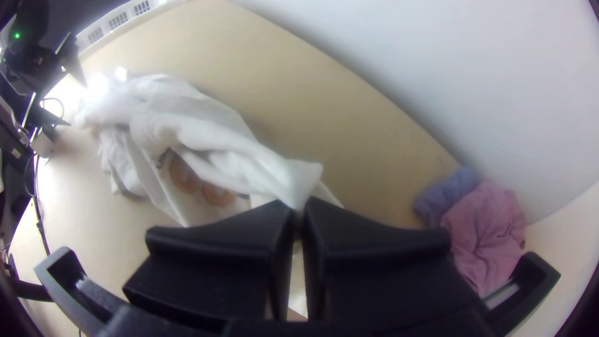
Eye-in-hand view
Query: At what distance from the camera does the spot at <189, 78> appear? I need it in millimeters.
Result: It's 374 mm away.
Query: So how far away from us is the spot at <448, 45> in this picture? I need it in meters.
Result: I'd estimate 0.400 m.
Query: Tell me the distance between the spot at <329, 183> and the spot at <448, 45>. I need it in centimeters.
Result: Around 45.5 cm, point to point.
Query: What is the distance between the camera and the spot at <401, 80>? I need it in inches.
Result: It's 21.9 in away.
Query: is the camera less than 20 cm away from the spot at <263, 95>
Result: no
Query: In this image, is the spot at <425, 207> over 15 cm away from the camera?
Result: yes
